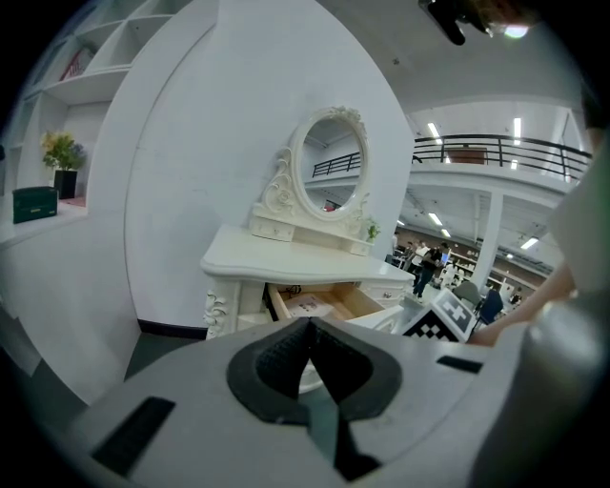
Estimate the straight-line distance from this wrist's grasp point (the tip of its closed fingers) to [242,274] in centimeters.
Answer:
20.5

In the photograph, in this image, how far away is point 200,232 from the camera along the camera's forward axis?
0.57 m

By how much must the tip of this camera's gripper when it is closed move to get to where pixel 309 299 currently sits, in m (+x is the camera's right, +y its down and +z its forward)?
(0.007, 0.135, 0.356)

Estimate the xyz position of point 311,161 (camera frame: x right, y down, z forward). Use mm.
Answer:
(35, -450, 712)

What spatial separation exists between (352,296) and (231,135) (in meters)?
0.85

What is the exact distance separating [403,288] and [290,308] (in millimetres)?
612

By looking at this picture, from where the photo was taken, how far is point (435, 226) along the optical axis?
455.1 centimetres

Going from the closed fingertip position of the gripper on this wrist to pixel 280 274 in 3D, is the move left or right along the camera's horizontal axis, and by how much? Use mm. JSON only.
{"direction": "left", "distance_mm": 60}

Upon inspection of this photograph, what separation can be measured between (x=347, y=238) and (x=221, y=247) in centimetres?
63.5

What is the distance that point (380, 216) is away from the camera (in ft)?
3.47

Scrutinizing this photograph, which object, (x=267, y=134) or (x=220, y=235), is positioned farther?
(x=267, y=134)

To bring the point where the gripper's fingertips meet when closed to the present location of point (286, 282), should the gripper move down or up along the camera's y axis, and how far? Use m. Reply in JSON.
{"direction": "down", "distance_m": 0.032}

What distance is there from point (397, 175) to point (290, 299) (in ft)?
4.34

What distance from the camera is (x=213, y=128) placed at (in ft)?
1.52

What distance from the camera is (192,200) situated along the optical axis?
52.2 centimetres

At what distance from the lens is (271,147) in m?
0.60

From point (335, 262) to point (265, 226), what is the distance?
30.7 cm

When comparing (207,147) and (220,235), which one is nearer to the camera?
(220,235)

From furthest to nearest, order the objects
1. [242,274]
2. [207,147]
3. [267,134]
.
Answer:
1. [267,134]
2. [207,147]
3. [242,274]

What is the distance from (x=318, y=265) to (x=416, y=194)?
448.8 centimetres

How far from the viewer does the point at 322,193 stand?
0.80 metres

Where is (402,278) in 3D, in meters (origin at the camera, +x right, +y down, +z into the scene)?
(0.474, 0.167, 0.606)

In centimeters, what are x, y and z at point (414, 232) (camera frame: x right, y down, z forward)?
(480.0, -53.9, 539.1)

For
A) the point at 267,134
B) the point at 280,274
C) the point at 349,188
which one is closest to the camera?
the point at 280,274

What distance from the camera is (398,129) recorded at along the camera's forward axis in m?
0.94

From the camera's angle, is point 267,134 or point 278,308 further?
point 267,134

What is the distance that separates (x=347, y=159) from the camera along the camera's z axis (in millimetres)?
813
